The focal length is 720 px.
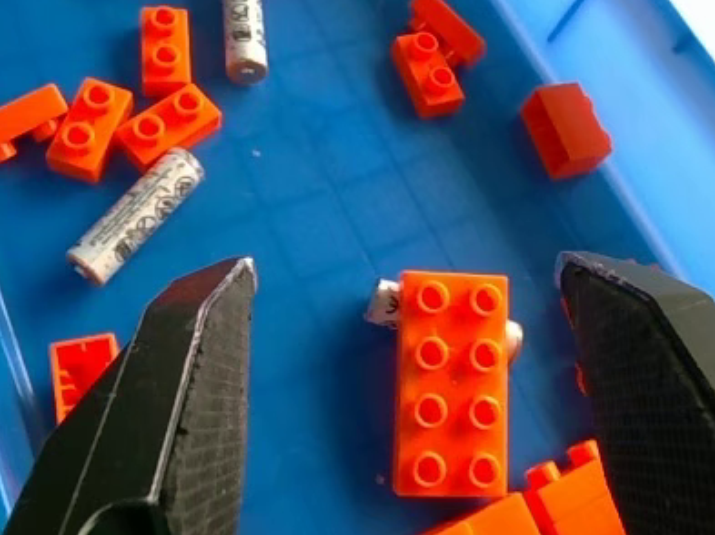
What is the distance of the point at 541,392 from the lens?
0.214m

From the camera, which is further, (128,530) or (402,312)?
(402,312)

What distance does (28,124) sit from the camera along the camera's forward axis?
199mm

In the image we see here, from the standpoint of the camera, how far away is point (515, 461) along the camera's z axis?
204 millimetres

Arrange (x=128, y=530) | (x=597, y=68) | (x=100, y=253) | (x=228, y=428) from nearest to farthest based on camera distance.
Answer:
(x=128, y=530) < (x=228, y=428) < (x=100, y=253) < (x=597, y=68)

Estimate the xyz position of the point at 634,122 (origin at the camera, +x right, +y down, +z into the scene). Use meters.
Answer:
(0.092, -0.048, 0.238)

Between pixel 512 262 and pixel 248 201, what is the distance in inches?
3.36

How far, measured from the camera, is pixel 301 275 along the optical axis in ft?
0.697

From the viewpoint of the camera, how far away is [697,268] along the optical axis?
235mm

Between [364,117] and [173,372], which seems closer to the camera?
[173,372]

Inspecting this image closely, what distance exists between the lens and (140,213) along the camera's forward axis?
0.196 m

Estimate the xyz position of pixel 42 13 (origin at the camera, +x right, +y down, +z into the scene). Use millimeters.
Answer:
(-102, -82, 226)

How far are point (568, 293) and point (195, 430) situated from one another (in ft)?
0.205

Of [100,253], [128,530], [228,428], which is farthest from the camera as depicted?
[100,253]

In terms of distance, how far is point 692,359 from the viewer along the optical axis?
70 millimetres

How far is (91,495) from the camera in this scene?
2.37 inches

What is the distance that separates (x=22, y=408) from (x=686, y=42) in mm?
214

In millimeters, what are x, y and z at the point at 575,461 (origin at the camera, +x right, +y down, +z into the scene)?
(60, 53, 203)

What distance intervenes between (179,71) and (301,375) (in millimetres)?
99

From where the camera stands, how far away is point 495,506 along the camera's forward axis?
18.5 centimetres

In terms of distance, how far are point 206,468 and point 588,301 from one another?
54 millimetres

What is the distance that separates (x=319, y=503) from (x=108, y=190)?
0.347 feet

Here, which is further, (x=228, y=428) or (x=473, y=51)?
(x=473, y=51)
